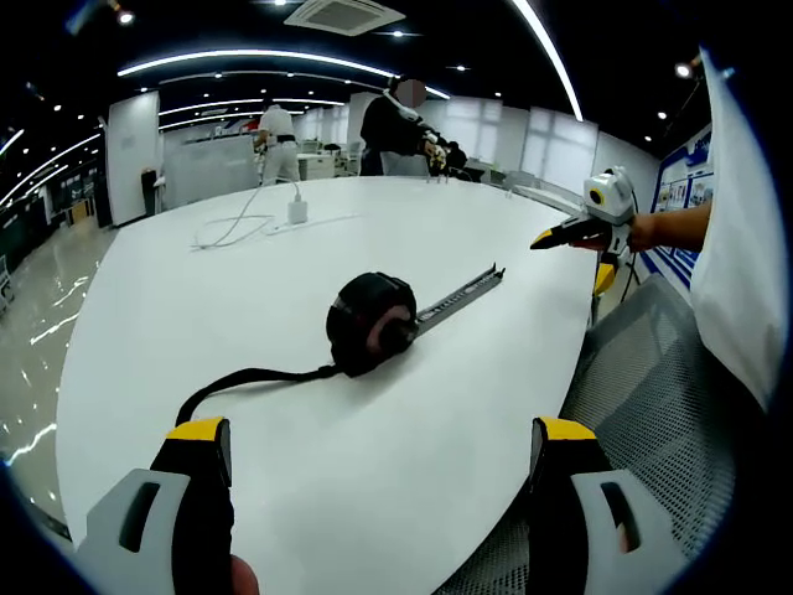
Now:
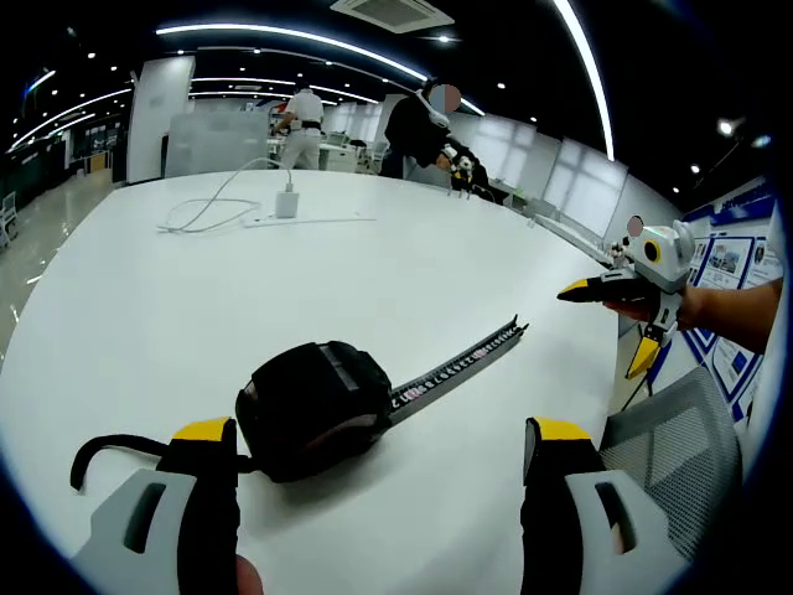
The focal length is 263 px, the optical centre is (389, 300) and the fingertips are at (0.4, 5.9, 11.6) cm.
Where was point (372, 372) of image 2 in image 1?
[403, 284]
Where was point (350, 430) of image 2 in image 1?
[396, 321]
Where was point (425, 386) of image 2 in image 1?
[434, 311]
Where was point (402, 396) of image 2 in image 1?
[420, 317]
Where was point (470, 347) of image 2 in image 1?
[462, 287]
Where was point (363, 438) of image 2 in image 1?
[404, 332]
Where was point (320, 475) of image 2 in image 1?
[378, 370]
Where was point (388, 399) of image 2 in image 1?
[415, 306]
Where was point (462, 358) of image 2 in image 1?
[457, 293]
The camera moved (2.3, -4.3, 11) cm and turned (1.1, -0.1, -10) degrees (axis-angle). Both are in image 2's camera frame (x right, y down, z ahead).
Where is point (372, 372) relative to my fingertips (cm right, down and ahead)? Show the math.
In image 1: (403, 284)
Lens distortion: small
Corrected for the turn = (403, 284) rotated by (-1.1, 0.1, 10) degrees = (406, 292)
Shift in y = 292 − 372 = -80 px
Pixels from centre = 292 − 300 = -8 px
Depth = (focal length × move down − pixels from centre × move ahead) / shift = (263 × (-4.3) − (-8) × 11) / (-80) = (-1130.9 − (-88)) / (-80) = -1042.9 / (-80) = 13.0 cm
Right of the camera = (x − centre x) × depth / focal length = (372 − 389) × 13.0 / 263 = -0.8 cm
Down from the camera = (y − centre y) × depth / focal length = (372 − 300) × 13.0 / 263 = 3.6 cm
From the fingertips = (right, down, depth) − fingertips = (-0.8, 3.6, 13.0) − (0.4, 5.9, 11.6) = (-1.2, -2.3, 1.4) cm
Between the fingers? no
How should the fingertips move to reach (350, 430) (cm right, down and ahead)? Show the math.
In image 1: (396, 321)
Lens distortion: too large to triangulate
Depth ≈ 12.1 cm
Right of the camera ≈ -2.0 cm
Down from the camera ≈ 6.6 cm
From the fingertips = (right, down, depth) − fingertips = (-2.0, 6.6, 12.1) − (0.4, 5.9, 11.6) = (-2.4, 0.7, 0.5) cm
Between the fingers? maybe
